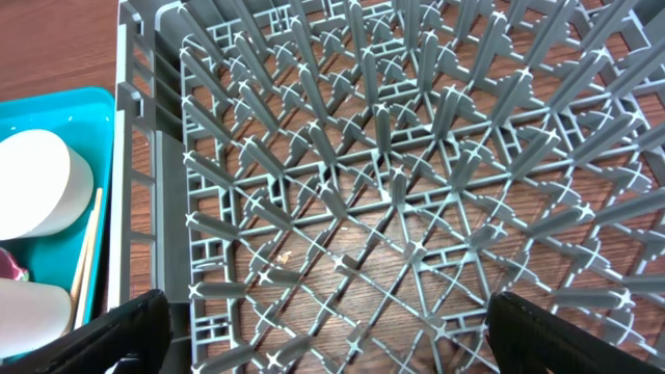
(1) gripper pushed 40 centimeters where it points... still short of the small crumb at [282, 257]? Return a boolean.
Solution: False
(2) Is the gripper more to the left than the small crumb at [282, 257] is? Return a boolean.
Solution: False
